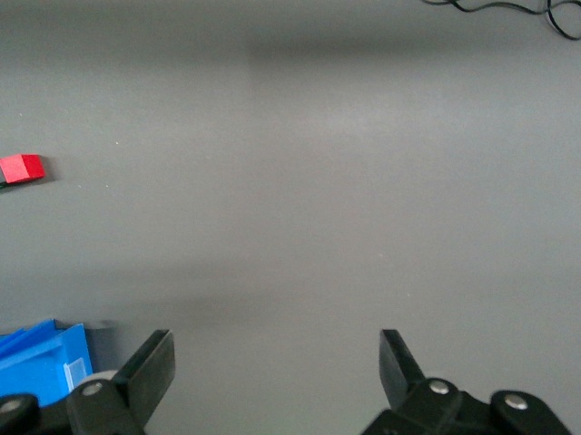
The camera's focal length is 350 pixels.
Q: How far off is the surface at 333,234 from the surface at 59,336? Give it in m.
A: Estimated: 0.44 meters.
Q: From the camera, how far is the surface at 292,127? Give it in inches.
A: Approximately 22 inches.
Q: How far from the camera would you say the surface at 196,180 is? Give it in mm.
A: It's 558 millimeters away.
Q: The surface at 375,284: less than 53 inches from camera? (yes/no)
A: yes
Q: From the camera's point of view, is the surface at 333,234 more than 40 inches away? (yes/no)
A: no
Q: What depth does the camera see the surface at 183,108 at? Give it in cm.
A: It's about 54 centimeters away.
